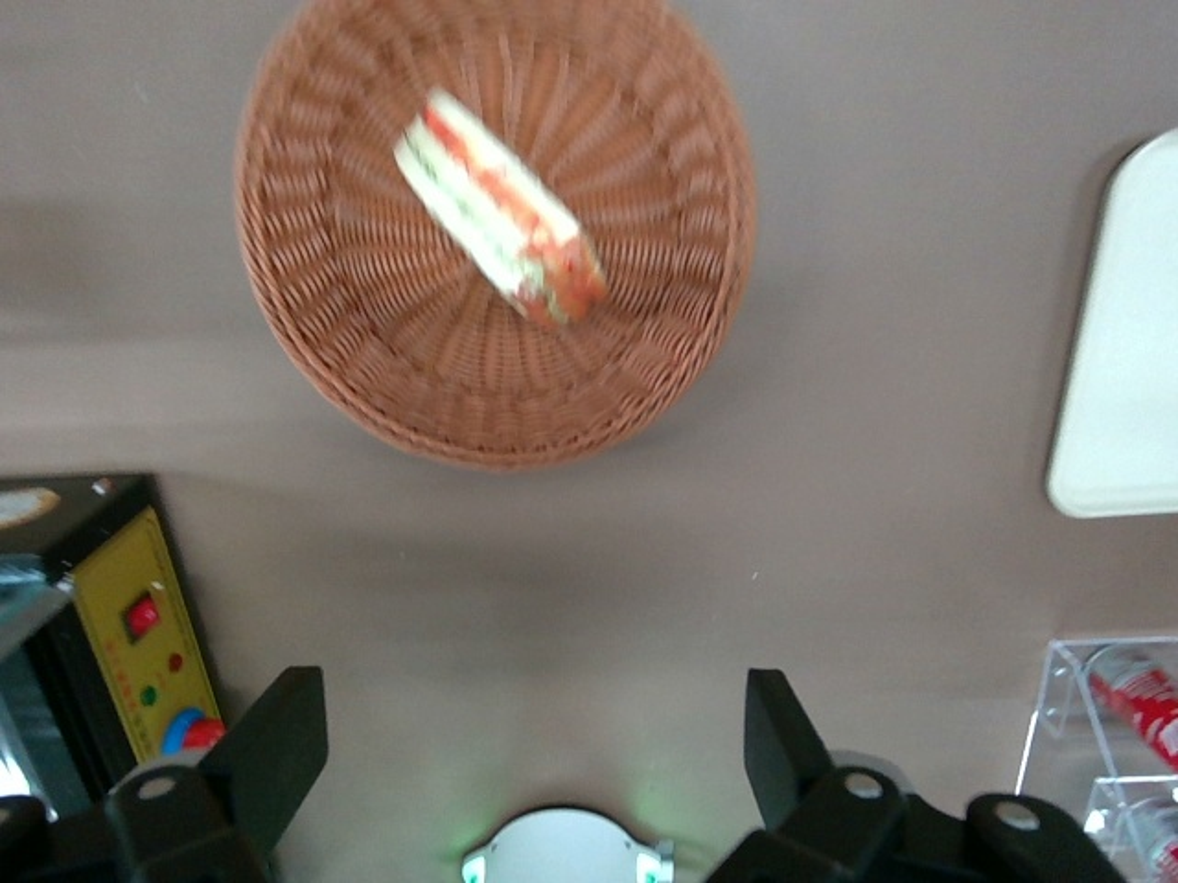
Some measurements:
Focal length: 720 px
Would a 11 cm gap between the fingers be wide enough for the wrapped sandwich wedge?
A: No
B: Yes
B
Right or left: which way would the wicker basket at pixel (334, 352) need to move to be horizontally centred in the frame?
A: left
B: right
B
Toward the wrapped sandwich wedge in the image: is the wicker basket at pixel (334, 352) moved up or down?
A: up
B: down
A
